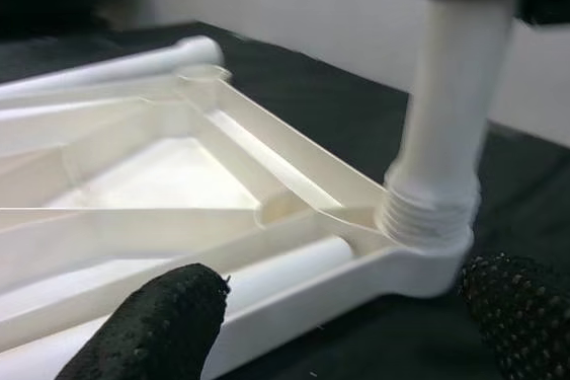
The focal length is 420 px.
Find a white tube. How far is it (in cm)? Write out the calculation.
Pixel: (428, 208)
Opposite edges: (408, 111), (485, 126)
Span in pixels = sqrt((485 - 408)^2 + (126 - 111)^2) = 78 px
Real span ≈ 3.4 cm
Distance = focal length * real span / span in pixels = 420 * 3.4 / 78 = 18.3 cm
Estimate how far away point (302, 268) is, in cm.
20.4
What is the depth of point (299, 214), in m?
0.242
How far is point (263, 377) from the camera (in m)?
0.182
